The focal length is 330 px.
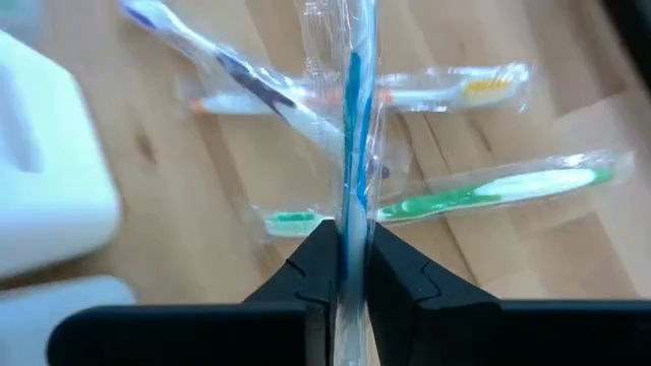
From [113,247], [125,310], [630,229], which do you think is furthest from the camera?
[113,247]

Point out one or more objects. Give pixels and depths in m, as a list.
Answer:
- green-striped [488,193]: 0.175 m

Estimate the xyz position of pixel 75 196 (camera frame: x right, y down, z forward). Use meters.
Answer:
(-0.125, 0.009, 0.165)

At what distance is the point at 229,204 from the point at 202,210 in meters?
0.02

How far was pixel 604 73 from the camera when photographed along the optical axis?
182 mm

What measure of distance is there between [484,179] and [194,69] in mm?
182

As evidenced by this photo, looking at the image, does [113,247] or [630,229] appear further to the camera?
[113,247]

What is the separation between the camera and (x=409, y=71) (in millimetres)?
190

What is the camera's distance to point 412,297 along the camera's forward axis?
6.4 cm

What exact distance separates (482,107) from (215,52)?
6.30 inches

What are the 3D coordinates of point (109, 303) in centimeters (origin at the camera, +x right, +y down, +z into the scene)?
(-12.0, 6.9, 18.3)

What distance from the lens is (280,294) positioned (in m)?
0.06

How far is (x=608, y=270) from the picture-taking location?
0.18 metres

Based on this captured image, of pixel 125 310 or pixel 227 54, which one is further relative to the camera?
pixel 227 54

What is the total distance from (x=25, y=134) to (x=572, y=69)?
0.28 metres

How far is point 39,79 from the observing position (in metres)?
0.17

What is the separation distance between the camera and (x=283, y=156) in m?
0.20

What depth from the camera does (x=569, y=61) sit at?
0.18 metres
